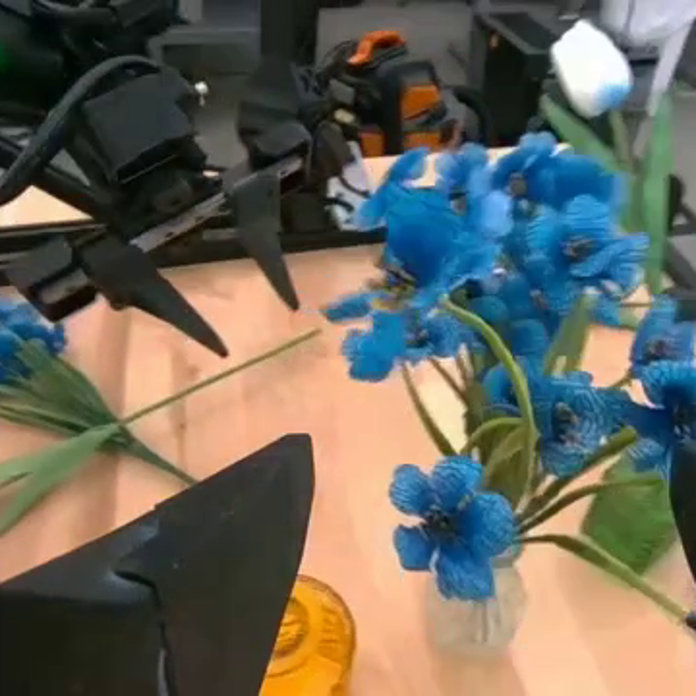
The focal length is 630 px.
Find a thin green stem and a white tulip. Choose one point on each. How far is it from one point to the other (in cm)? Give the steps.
Thin green stem: pixel (290, 345), depth ≈ 55.7 cm
White tulip: pixel (592, 64), depth ≈ 31.4 cm
Gap in the image plane ≈ 25.2 cm
Depth gap = 55.7 - 31.4 = 24.3 cm
Total distance = sqrt(gap in the image plane^2 + depth gap^2) = sqrt(25.2^2 + 24.3^2) = 35.0 cm
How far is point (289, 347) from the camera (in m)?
0.56
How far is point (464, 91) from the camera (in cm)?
220.8
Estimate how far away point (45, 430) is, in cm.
47.5
